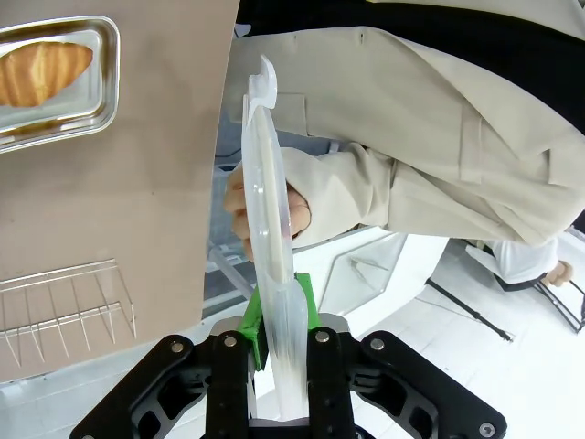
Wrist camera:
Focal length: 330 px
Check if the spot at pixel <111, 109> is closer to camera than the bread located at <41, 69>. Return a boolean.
false
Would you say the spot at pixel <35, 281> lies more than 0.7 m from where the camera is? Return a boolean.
false
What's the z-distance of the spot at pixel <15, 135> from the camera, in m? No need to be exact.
about 0.27 m
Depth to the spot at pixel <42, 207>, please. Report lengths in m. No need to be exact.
about 0.34 m
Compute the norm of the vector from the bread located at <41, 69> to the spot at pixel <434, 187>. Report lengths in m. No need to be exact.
about 0.49 m
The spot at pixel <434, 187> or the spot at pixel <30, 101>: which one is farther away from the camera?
the spot at pixel <434, 187>
